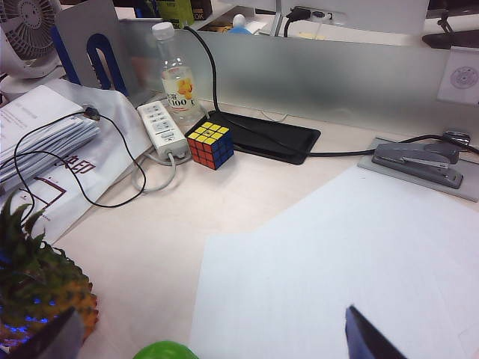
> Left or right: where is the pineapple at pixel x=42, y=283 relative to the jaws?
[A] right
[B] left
B
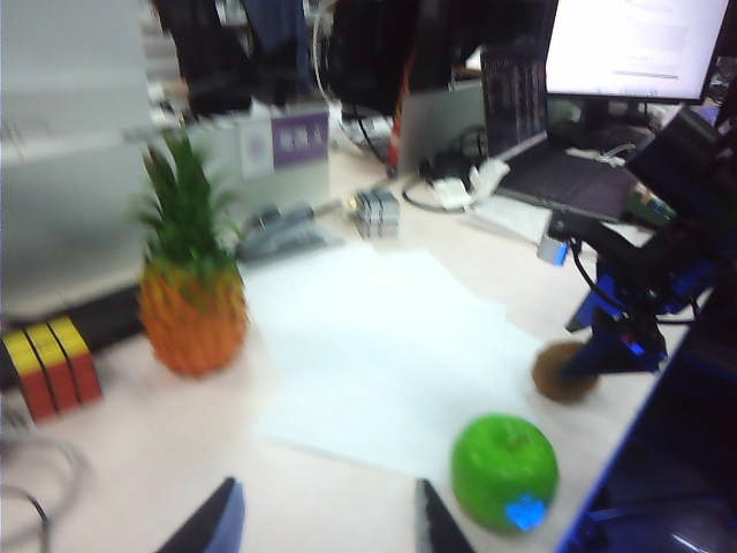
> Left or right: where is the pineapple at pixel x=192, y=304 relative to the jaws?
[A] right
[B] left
B
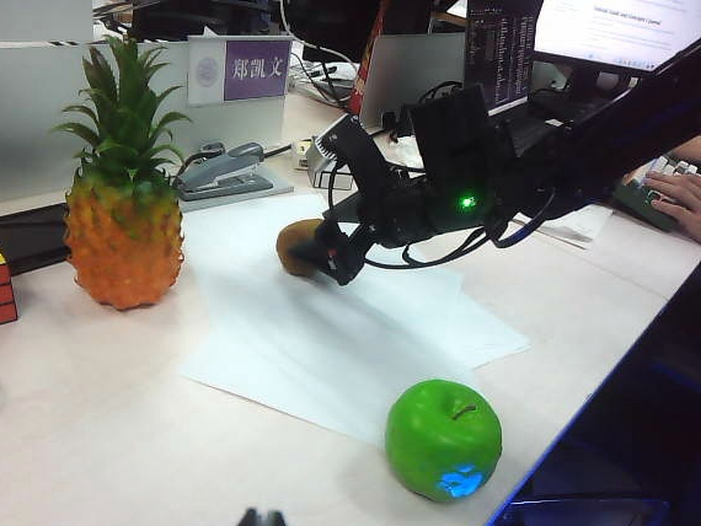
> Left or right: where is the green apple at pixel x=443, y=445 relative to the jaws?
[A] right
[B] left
A
